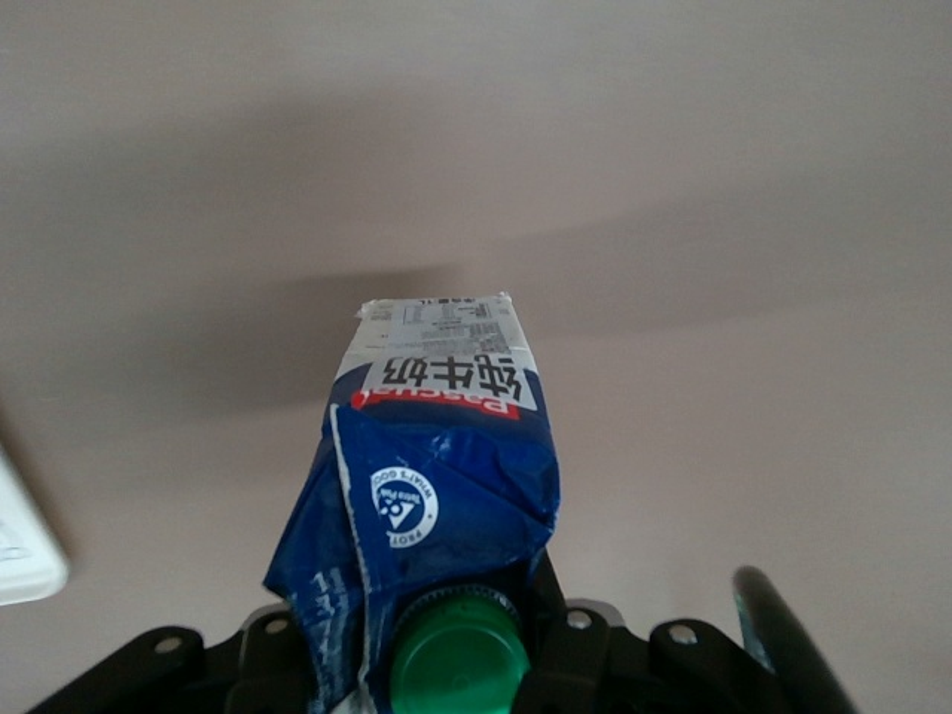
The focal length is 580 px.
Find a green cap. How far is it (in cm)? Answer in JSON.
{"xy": [461, 661], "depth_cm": 10.9}
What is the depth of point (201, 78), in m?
0.323
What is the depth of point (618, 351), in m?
0.431
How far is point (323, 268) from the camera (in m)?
0.381
